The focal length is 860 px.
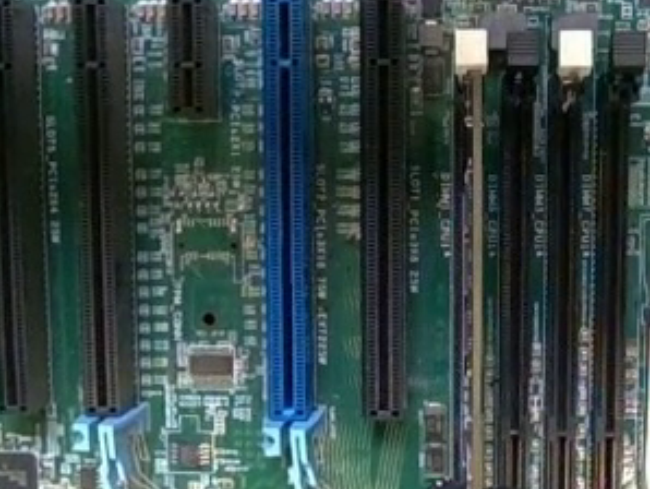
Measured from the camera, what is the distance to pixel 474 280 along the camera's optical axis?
18.2 centimetres

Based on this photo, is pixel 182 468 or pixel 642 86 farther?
pixel 182 468

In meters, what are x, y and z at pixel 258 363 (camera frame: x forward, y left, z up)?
(0.194, 0.015, -0.027)

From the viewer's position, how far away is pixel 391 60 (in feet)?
0.579

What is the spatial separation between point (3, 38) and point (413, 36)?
0.284 feet

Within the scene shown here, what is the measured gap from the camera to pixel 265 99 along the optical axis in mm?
184

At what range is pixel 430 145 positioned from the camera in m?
0.185

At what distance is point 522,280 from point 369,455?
0.171 feet

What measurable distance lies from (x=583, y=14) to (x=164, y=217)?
10.0 centimetres

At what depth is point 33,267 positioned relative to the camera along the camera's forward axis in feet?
0.642

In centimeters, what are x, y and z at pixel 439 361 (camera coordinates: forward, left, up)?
(18.8, -2.5, -2.6)

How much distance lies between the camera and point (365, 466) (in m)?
0.192

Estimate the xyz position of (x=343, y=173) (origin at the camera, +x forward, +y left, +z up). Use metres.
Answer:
(0.188, -0.004, 0.015)

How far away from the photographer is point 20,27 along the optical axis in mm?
190

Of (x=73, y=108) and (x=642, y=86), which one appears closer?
(x=642, y=86)

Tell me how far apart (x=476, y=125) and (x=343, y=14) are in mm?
38

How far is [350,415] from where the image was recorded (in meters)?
0.192

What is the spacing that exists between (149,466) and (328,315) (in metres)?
0.054

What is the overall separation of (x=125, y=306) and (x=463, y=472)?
8.3 centimetres

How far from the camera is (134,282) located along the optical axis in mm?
197
